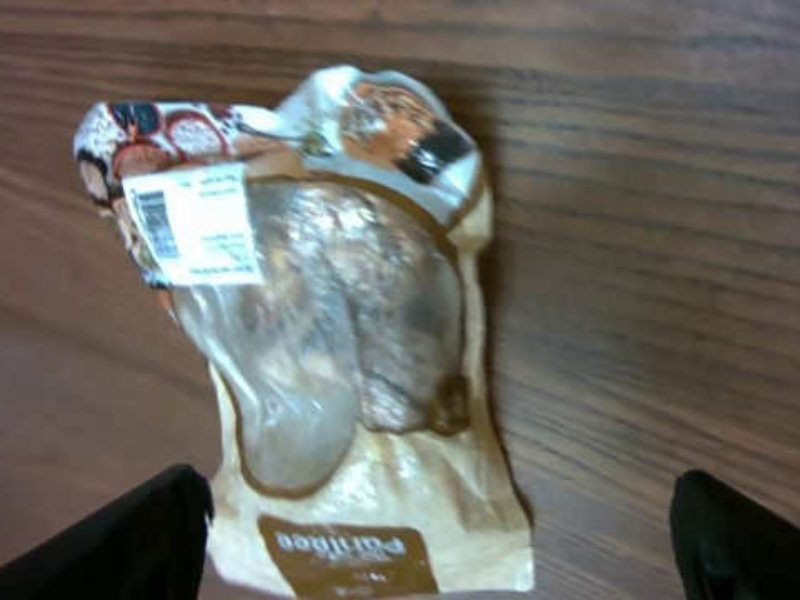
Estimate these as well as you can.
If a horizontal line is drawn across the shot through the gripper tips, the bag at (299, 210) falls above it.
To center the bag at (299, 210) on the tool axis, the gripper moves 4.9 centimetres left and 2.5 centimetres up.
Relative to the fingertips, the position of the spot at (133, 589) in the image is lower.
